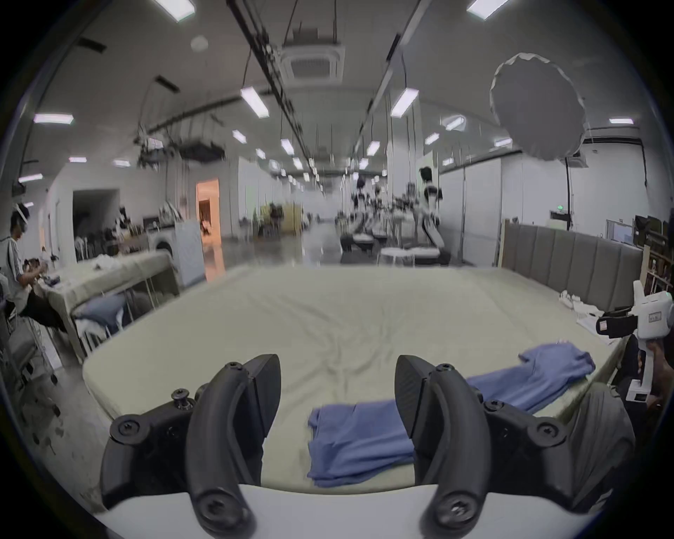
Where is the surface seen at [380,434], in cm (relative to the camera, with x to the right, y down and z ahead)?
(6.5, 25.0, 23.1)

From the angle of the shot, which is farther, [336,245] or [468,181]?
[336,245]

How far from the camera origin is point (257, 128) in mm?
6359

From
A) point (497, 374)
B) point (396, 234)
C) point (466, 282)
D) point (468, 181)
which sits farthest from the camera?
point (396, 234)

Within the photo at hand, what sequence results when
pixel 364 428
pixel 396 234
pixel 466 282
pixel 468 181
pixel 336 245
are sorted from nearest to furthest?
pixel 364 428 → pixel 466 282 → pixel 468 181 → pixel 396 234 → pixel 336 245

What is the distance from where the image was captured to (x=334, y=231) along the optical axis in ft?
25.62

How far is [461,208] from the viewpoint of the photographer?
324.3 centimetres

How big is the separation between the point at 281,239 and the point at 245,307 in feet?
21.80

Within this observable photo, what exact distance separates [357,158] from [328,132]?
5.565 ft

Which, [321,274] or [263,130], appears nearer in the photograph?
[321,274]

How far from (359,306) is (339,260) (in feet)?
10.52

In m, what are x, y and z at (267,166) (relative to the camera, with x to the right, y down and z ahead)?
(-2.941, -4.384, 7.319)

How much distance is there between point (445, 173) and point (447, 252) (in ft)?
7.17

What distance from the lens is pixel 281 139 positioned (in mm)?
6778

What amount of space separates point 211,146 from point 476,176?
7522 millimetres

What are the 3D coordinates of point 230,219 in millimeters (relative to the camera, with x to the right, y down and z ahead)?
(-3965, -1886, 6603)

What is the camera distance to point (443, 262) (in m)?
2.63

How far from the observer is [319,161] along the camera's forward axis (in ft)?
25.58

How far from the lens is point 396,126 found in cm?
527.9

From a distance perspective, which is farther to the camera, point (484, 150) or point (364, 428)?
point (484, 150)

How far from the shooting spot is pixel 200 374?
323 millimetres

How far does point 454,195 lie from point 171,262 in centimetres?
462.8

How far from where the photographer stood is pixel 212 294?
0.76 m
